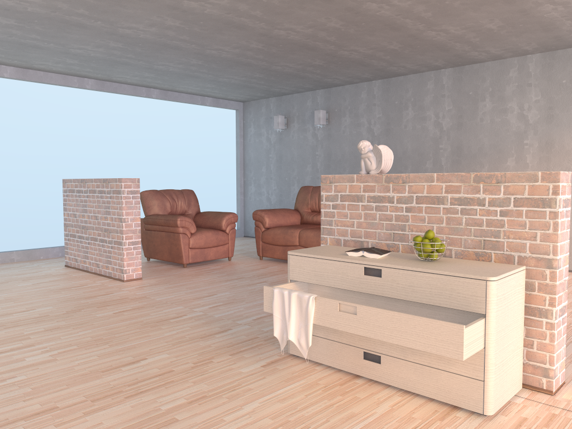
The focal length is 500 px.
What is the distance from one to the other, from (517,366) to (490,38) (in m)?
3.86

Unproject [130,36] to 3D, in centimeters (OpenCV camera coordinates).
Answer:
(-156, -178, 496)

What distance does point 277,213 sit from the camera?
258 inches

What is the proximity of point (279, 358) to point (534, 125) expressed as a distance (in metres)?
4.49

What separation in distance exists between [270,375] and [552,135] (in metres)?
4.65

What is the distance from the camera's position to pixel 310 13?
14.1 feet

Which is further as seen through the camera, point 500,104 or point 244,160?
point 244,160

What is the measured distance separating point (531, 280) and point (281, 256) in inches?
157

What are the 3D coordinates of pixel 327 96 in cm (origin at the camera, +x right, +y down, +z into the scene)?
(65, -184, 774)

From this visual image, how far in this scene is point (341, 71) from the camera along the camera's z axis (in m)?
6.56

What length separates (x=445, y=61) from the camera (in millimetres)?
6003

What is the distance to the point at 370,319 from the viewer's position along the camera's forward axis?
2228 millimetres

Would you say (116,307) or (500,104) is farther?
(500,104)

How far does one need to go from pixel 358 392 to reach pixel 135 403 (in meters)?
1.04

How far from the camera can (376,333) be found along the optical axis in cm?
221

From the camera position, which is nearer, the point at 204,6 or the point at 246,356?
the point at 246,356

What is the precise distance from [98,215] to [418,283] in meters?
4.07

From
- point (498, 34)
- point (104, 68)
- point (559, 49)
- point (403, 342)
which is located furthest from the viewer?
point (104, 68)

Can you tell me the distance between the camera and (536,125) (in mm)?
5707

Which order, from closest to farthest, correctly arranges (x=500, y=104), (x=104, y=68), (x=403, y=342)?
1. (x=403, y=342)
2. (x=500, y=104)
3. (x=104, y=68)

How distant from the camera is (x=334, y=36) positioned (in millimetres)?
4958

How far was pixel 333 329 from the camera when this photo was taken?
2647 millimetres

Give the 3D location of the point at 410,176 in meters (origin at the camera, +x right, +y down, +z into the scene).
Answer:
(0.70, -0.21, 2.79)
